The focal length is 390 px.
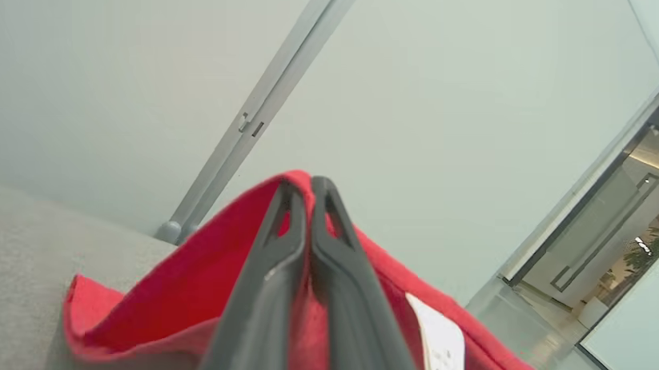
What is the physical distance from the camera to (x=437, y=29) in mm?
792

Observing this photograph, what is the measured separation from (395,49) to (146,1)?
466mm

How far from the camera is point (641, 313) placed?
340.3 centimetres

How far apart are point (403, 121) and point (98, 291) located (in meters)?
0.703

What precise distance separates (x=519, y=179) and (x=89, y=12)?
1.076m

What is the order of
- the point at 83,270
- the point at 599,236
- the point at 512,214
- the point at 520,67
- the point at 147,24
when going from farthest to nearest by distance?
the point at 599,236 → the point at 512,214 → the point at 520,67 → the point at 147,24 → the point at 83,270

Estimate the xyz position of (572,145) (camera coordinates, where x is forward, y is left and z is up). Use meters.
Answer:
(1.142, -0.678, 0.114)

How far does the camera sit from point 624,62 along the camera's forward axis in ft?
3.521

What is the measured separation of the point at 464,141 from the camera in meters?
0.966

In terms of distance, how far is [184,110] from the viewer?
25.62 inches

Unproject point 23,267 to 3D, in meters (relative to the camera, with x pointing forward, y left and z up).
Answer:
(0.278, 0.237, -0.065)

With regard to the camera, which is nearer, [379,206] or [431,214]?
[379,206]

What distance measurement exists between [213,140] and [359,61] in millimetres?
320

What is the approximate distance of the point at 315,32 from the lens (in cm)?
69.2

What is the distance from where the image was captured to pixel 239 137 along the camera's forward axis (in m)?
0.728

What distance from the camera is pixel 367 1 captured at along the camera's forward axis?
70.6cm

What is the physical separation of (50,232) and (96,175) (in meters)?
0.348

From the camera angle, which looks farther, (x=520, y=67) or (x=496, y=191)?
(x=496, y=191)

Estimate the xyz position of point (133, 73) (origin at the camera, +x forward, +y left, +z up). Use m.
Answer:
(0.589, 0.315, 0.181)

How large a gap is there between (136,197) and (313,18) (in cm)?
45.9

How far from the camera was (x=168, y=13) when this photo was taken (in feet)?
1.871

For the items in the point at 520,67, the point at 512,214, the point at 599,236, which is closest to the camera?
the point at 520,67

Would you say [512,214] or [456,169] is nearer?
[456,169]
